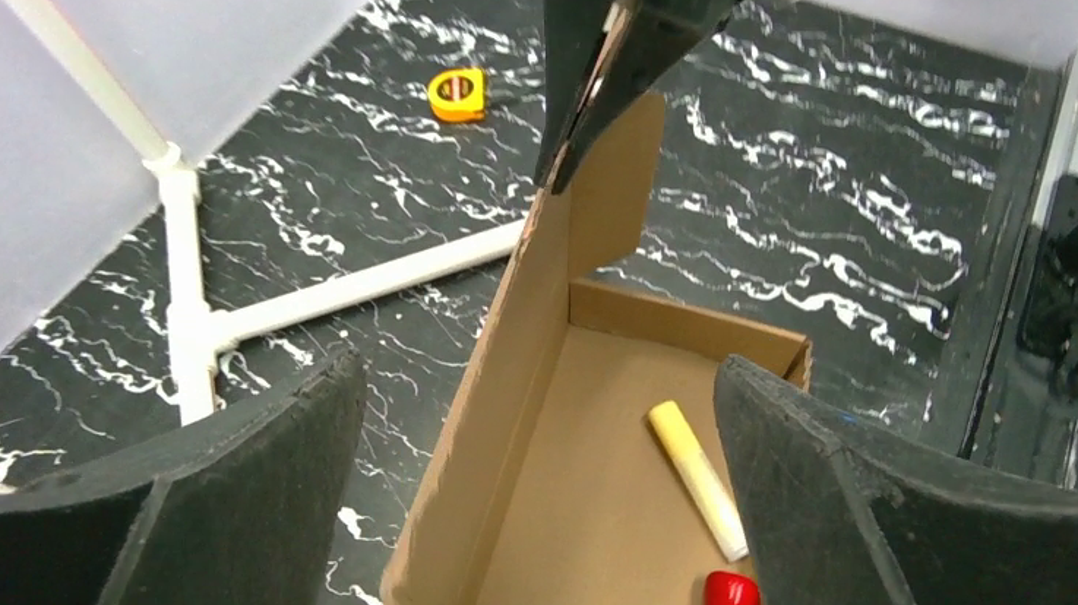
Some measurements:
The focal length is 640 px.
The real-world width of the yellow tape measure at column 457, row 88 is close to 5.7 centimetres.
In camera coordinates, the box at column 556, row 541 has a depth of 45.3 centimetres.
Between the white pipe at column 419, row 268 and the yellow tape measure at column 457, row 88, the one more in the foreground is the white pipe.
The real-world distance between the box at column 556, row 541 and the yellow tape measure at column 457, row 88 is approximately 45.1 centimetres.
